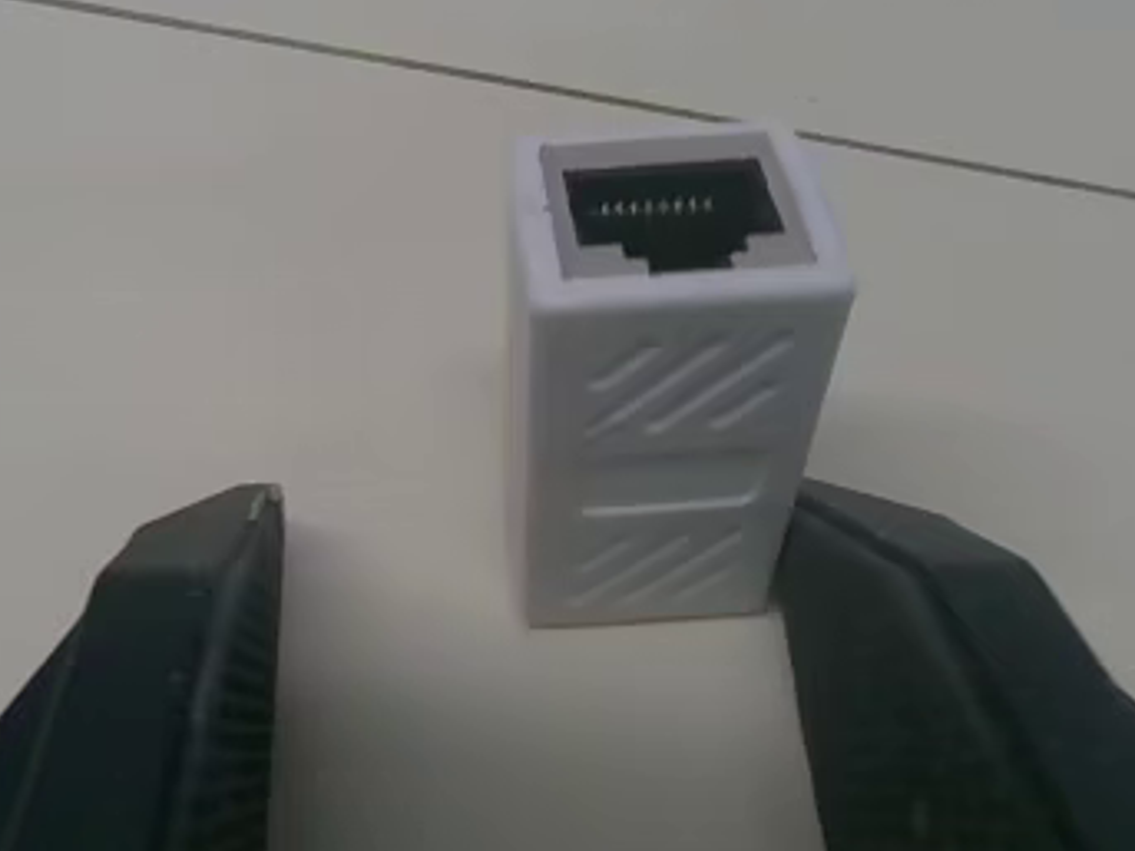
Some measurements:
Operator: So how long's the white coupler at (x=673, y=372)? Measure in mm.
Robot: 36mm
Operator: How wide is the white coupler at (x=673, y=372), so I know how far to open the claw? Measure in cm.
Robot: 2.1cm
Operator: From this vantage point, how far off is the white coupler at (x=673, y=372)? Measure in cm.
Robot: 8.3cm
